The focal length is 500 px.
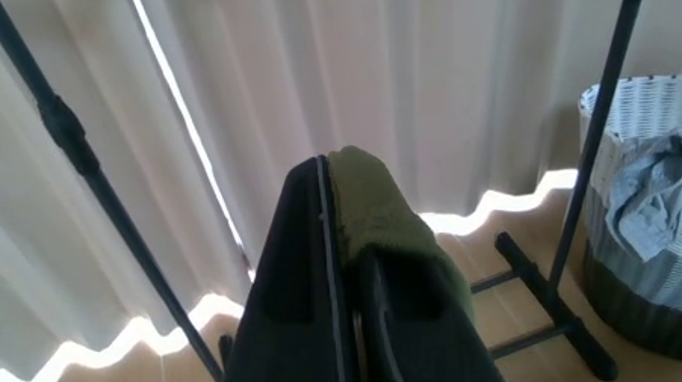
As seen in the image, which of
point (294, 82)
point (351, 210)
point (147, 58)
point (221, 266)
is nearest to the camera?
point (351, 210)

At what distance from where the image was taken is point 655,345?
1056 millimetres

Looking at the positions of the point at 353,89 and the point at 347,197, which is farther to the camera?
the point at 353,89

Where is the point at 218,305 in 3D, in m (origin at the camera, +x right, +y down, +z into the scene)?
(-0.320, 0.296, 1.263)

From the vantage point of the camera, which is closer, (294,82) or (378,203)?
(378,203)

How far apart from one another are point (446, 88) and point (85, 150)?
0.759 meters

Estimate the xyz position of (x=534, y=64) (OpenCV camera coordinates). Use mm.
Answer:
(414, -276, 1115)

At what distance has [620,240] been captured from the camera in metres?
0.860

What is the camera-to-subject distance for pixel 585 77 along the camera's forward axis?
1.186 m

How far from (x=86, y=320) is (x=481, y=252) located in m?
0.990

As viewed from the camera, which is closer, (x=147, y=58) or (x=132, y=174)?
(x=147, y=58)

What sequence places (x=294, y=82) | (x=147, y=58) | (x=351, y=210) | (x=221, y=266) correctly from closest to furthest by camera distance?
(x=351, y=210) → (x=147, y=58) → (x=294, y=82) → (x=221, y=266)

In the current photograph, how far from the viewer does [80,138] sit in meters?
0.510

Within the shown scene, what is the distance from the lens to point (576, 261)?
122.6cm

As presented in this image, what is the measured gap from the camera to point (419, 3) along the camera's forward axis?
3.052ft

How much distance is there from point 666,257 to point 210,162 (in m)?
0.823

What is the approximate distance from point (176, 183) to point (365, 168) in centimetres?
91.1

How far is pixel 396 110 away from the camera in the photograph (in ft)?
3.371

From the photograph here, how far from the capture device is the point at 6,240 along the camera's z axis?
894 millimetres

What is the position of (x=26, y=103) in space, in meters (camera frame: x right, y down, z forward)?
(-0.487, -0.137, 0.725)

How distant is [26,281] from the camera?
1.002 meters

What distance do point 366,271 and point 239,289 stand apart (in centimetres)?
116.5
